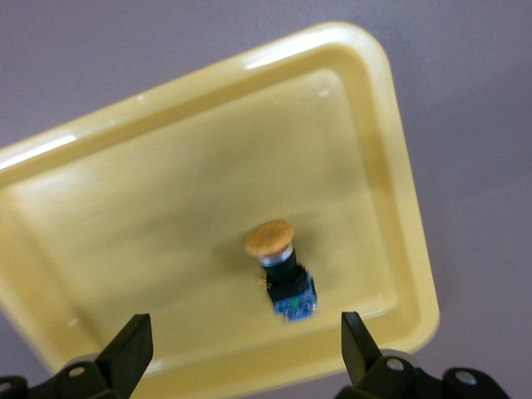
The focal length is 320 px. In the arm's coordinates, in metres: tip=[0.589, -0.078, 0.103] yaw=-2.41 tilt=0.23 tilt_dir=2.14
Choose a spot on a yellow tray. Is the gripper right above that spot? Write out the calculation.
Yellow tray: at (131, 204)
Where the gripper would land: (257, 236)
Gap right in the image ≈ -0.102 m
Gap up in the image ≈ 0.022 m
Image right, in the arm's axes = (cos(yaw), sin(yaw)) = (cos(-2.41), sin(-2.41)) = (-0.744, -0.668)
Image up, in the arm's axes = (-sin(yaw), cos(yaw)) = (0.668, -0.744)
Move = gap right · image right + gap up · image up = -0.102 · (-0.744, -0.668) + 0.022 · (0.668, -0.744) = (0.091, 0.052) m
Target = tip + move = (0.589, -0.078) + (0.091, 0.052) = (0.680, -0.026) m
Distance to move = √(0.091² + 0.052²) = 0.105 m
Lined up (within 0.02 m)? 0.105 ≥ 0.02, so no
